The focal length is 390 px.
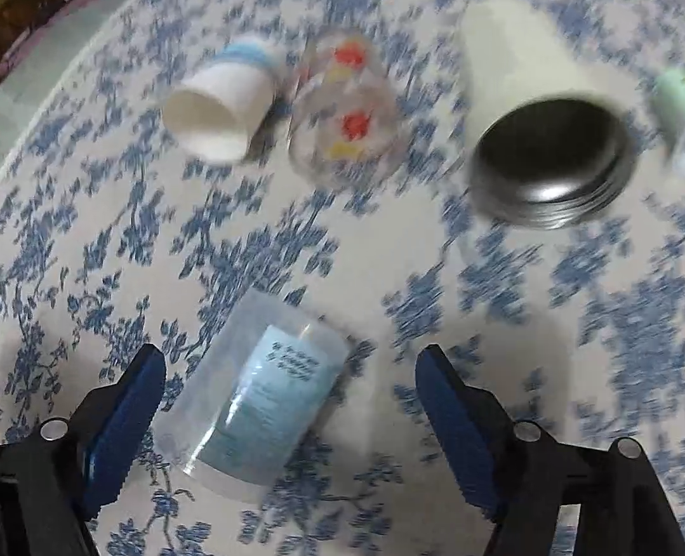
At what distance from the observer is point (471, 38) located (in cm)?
19.0

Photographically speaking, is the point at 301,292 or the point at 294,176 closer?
the point at 301,292

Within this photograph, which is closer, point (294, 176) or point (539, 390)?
point (539, 390)

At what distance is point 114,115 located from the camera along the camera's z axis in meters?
0.327

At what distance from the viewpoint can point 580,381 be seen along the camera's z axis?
0.167 m

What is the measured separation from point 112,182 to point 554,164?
1.081 ft

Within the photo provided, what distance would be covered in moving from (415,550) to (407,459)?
0.048 meters

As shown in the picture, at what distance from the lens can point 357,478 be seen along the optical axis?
0.170 meters

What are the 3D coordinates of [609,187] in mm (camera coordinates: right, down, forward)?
(145, -44, 170)

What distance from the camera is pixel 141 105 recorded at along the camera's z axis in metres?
0.322

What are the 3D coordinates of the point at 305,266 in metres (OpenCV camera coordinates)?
(-0.021, -0.006, 0.219)

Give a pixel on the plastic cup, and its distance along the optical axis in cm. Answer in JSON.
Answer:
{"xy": [252, 409], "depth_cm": 14.0}

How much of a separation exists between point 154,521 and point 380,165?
25.4cm

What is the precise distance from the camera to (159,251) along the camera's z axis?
0.243m

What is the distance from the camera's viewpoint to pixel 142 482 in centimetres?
18.2

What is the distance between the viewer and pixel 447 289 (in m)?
0.199

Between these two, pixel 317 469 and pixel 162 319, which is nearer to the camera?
pixel 317 469

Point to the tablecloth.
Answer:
(641,361)

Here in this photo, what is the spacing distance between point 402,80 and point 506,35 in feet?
0.368
